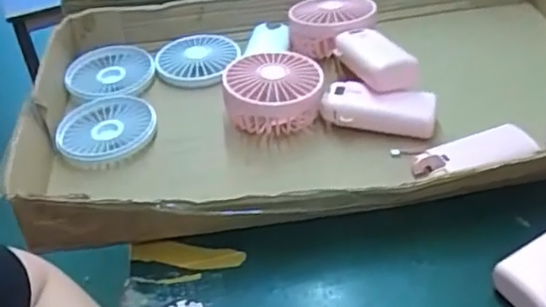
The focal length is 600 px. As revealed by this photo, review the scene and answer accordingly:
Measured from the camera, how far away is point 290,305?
1.300 feet

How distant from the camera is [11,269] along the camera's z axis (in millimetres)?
328

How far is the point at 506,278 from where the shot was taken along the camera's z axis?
372 millimetres

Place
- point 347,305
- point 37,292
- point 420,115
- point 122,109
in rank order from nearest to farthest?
point 37,292, point 347,305, point 420,115, point 122,109

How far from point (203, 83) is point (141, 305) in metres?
0.254

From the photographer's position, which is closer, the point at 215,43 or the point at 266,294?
the point at 266,294

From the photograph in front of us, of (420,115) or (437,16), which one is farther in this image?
(437,16)

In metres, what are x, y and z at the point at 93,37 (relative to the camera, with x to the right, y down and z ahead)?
(-0.190, -0.123, 0.637)

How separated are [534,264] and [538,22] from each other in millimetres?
358

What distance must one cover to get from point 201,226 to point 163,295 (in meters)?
0.056

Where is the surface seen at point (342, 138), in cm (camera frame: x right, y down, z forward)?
(6.0, -1.3, 52.1)

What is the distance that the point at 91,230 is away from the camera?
16.89 inches

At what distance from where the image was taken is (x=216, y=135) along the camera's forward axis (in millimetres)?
547

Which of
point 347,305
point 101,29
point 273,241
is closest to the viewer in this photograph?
point 347,305

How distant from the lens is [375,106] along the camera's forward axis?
19.82 inches

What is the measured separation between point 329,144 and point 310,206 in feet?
0.367

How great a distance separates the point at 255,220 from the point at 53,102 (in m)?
0.269

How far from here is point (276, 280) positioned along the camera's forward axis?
1.362 feet

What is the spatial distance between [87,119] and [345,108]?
0.236 meters

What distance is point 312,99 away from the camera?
0.513 m

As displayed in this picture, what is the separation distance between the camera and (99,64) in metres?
0.624

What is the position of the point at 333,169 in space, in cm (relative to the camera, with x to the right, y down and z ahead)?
(5.1, 1.4, 50.9)
